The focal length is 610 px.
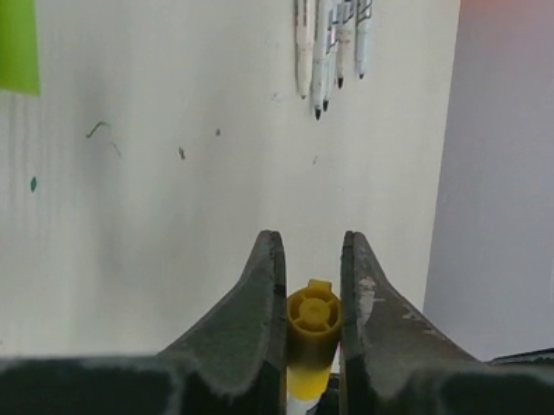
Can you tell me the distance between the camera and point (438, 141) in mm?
629

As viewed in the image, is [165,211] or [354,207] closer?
[165,211]

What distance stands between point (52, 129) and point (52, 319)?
0.214 ft

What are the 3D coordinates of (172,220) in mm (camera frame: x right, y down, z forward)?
(-43, 5, 261)

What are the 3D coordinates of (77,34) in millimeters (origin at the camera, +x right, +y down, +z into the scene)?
(-64, -56, 197)

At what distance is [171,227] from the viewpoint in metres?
0.261

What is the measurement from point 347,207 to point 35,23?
0.286 metres

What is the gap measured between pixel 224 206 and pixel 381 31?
212mm

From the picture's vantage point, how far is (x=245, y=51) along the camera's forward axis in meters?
0.282

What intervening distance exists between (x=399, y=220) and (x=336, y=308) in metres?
0.460

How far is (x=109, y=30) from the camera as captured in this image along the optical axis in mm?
208

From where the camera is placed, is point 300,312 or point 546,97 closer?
point 300,312

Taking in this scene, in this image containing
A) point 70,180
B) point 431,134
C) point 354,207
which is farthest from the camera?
point 431,134

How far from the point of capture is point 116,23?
8.30 inches

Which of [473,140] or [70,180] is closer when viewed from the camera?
[70,180]

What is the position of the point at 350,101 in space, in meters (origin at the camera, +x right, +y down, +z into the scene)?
(0.050, -0.072, 0.404)

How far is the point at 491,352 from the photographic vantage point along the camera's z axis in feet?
2.488

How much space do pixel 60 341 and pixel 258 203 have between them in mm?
130

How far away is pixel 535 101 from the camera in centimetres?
67.1

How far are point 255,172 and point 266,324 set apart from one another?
0.226 metres

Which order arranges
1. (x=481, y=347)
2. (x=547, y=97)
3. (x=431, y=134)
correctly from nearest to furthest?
(x=431, y=134) < (x=547, y=97) < (x=481, y=347)

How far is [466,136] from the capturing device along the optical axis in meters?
0.718

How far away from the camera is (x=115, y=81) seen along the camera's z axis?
21.6cm
